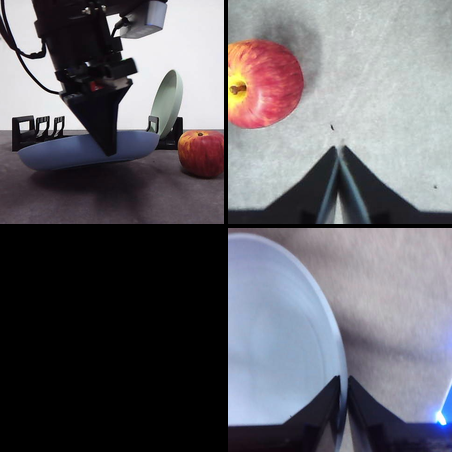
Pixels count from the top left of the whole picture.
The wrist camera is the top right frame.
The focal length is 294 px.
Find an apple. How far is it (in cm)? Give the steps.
Position in the image: (256, 83)
Opposite edges: (244, 40), (267, 126)
Size in the image = √((267 - 244)² + (126 - 40)²) = 89 px
Actual size ≈ 7.1 cm
Distance from the camera = focal length · actual size / size in the image = 294 · 7.1 / 89 = 23.5 cm
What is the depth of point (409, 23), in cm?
25.0
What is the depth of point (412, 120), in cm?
25.7
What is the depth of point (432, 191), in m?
0.258
